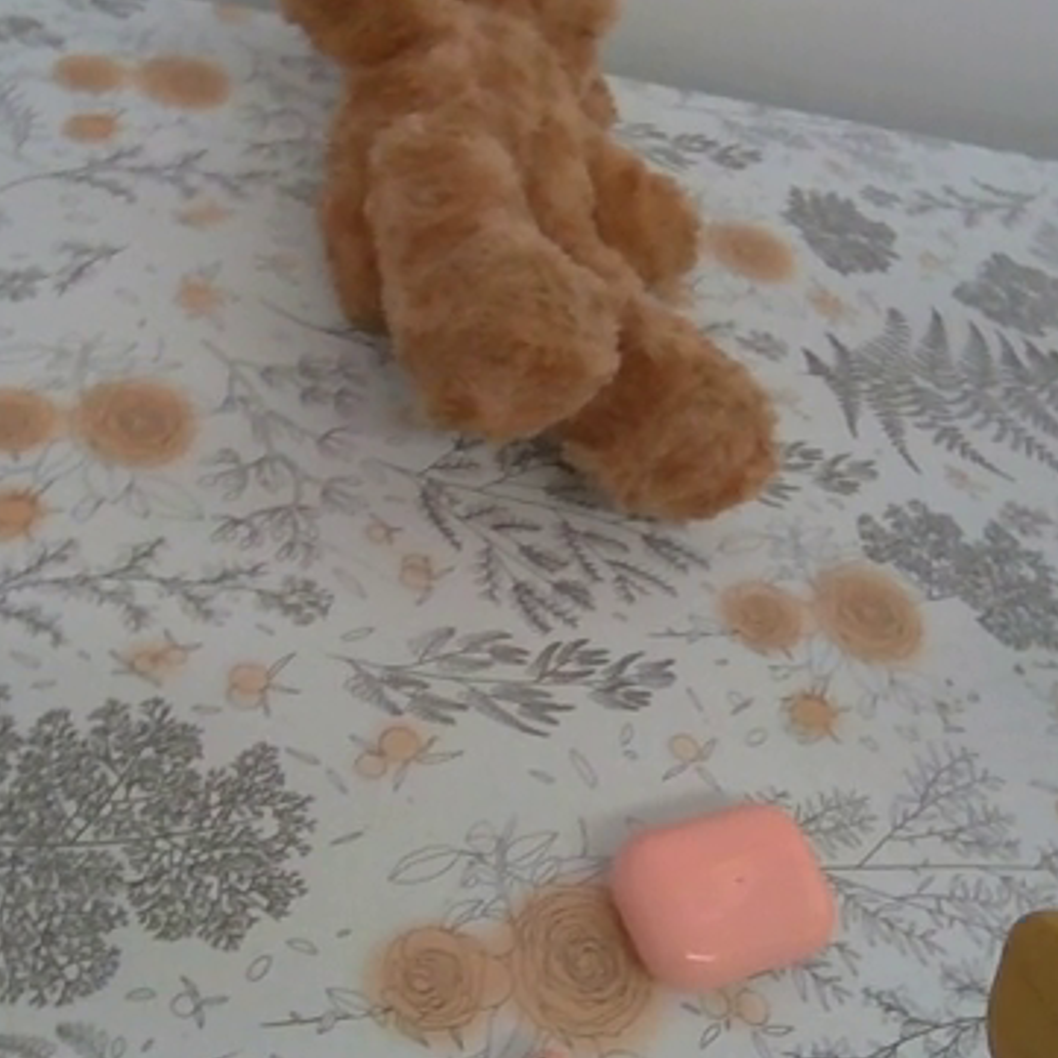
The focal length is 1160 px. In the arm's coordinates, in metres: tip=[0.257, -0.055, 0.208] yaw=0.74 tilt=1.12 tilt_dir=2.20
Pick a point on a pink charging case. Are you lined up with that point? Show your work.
Pink charging case: pixel (725, 901)
Spot straight below the gripper: below the image
Gap right in the image ≈ 0.122 m
Gap up in the image ≈ 0.083 m
Image right, in the arm's axes = (cos(yaw), sin(yaw)) = (cos(0.74), sin(0.74)) = (0.738, 0.674)
Image up, in the arm's axes = (-sin(yaw), cos(yaw)) = (-0.674, 0.738)
Move = gap right × image right + gap up × image up = 0.122 × (0.738, 0.674) + 0.083 × (-0.674, 0.738) = (0.034, 0.143) m
New position = tip + move = (0.257, -0.055) + (0.034, 0.143) = (0.291, 0.088) m
Length of the move = √(0.034² + 0.143²) = 0.147 m
Lined up (within 0.02 m)? 0.147 ≥ 0.02, so no
